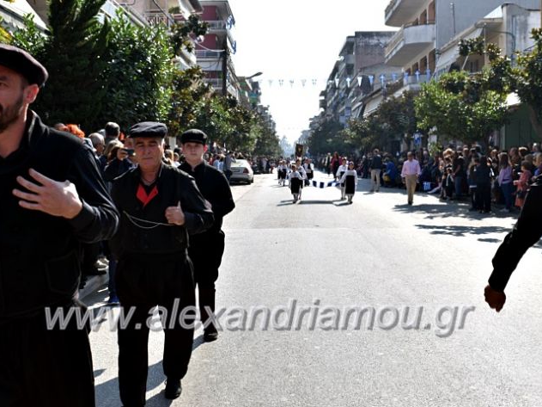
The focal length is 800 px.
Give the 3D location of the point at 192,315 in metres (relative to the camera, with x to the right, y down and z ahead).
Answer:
(-0.49, 0.70, 4.97)

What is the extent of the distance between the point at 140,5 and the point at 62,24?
34372 millimetres

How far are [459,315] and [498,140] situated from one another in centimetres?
3148

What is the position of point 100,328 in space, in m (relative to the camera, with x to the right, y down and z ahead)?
(-1.52, 1.11, 7.08)

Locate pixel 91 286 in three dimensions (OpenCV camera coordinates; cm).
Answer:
(-204, 95, 901)

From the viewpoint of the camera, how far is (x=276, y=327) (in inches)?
277

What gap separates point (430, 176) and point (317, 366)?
87.8ft

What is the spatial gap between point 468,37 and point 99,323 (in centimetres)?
4046

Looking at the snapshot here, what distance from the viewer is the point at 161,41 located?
18.7m

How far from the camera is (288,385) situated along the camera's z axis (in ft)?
17.2

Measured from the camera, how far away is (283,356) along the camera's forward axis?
595cm

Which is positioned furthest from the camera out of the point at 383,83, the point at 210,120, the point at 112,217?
the point at 383,83

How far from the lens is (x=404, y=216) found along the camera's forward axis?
1975 centimetres

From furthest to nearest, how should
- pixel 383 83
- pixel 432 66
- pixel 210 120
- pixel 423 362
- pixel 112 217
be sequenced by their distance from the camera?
pixel 383 83 → pixel 432 66 → pixel 210 120 → pixel 423 362 → pixel 112 217

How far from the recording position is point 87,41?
52.5 feet

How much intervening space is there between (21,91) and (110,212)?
1.79 ft

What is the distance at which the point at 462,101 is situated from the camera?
3052cm

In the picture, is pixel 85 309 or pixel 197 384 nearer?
pixel 85 309

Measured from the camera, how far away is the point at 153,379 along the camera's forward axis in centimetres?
543

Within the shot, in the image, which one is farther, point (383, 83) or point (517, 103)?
point (383, 83)

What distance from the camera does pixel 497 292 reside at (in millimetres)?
3788

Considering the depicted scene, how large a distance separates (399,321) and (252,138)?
232 feet

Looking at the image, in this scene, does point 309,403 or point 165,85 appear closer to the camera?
point 309,403
